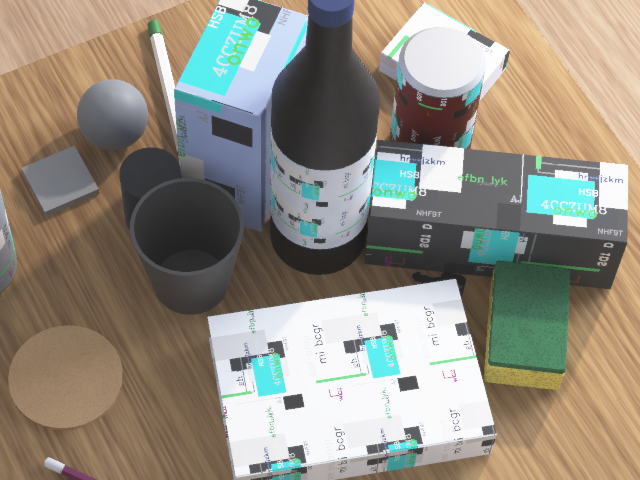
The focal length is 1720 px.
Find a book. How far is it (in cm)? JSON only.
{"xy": [350, 385], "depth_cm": 125.4}
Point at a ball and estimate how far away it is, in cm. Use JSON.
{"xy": [112, 114], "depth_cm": 134.9}
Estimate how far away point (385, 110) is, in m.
1.422
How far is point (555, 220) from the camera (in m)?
1.287
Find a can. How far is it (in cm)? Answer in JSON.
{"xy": [438, 88], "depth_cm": 128.5}
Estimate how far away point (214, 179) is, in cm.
131.6
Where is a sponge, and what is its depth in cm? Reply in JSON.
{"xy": [527, 325], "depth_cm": 128.4}
